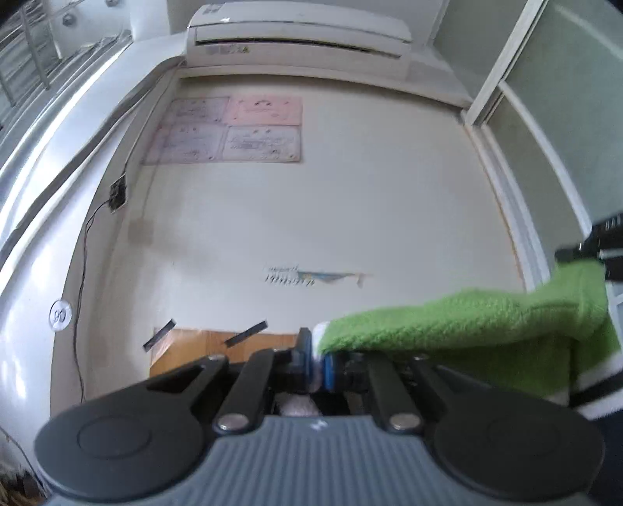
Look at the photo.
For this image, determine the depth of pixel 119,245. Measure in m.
I'd estimate 0.682 metres.
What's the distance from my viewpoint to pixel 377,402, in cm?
Around 6.9 centimetres.
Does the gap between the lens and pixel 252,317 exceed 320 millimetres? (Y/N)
Y
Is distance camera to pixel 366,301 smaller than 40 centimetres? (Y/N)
N
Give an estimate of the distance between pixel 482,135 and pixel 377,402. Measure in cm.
It's about 134.8 centimetres.
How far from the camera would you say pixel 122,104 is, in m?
Roughly 0.666 metres from the viewpoint.
